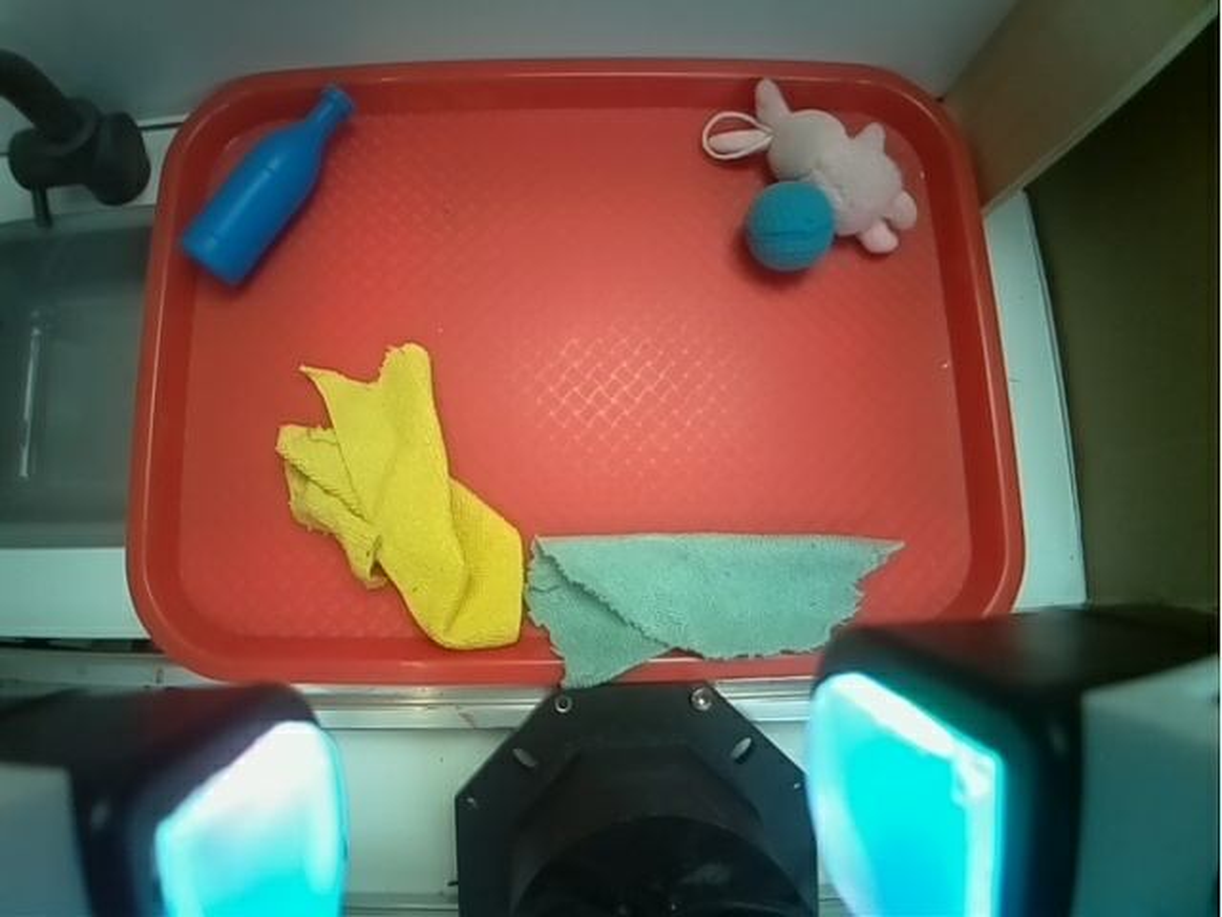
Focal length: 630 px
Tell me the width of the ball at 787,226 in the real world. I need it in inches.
1.6
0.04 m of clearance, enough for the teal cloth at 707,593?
No
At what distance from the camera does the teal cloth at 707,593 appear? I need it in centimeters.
28.0
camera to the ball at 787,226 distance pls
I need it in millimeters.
280
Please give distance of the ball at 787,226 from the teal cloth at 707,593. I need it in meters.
0.169
